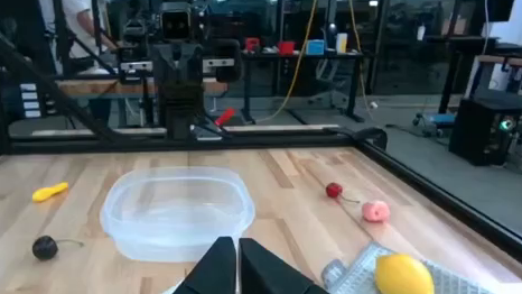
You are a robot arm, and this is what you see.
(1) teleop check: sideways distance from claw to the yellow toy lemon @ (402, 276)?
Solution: 162 mm right
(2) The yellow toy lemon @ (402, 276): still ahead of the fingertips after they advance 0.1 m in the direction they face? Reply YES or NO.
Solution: YES
